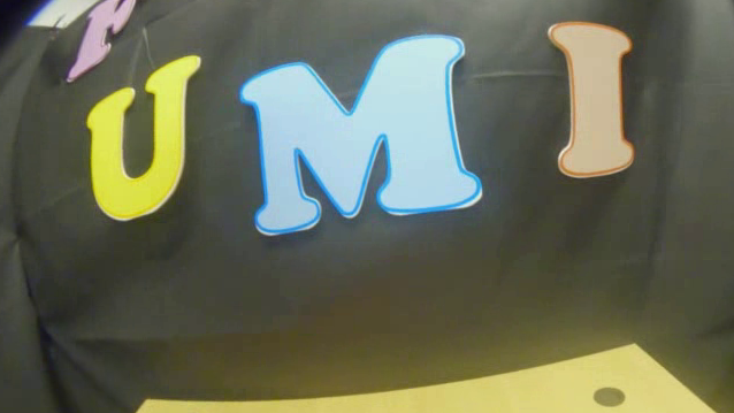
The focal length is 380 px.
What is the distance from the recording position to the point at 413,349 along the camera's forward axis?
584 millimetres

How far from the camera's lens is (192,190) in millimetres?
620

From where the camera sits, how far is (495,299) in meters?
0.56

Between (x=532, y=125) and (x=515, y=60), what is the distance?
0.439ft

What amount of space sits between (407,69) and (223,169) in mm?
351

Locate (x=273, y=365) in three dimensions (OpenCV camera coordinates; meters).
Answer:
(-0.193, 0.314, 0.614)

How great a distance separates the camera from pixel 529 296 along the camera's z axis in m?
0.55

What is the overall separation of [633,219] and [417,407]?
0.55 m

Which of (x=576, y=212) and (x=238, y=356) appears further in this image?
(x=238, y=356)

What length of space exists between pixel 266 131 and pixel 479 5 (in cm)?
42.8

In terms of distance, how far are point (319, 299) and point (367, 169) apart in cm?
24.9

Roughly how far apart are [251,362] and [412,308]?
335mm

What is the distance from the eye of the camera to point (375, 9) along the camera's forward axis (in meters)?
0.57

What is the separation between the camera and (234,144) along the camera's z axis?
611 mm

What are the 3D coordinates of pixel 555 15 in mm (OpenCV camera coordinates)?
(286, -412, 520)

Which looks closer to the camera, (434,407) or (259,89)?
(434,407)

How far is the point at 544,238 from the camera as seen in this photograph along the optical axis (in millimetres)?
544

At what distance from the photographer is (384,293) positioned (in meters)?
0.58

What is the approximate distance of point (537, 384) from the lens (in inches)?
20.19

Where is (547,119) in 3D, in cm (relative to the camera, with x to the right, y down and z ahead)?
(27.4, -17.2, 53.0)
